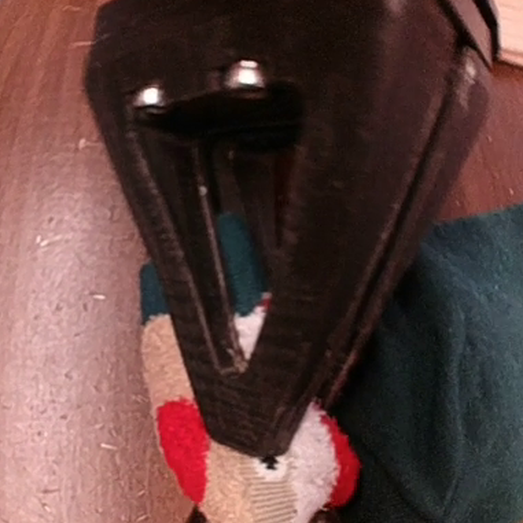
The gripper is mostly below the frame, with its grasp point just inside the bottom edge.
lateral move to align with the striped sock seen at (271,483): Right: 1mm.
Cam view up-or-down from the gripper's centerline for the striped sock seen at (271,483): Up.
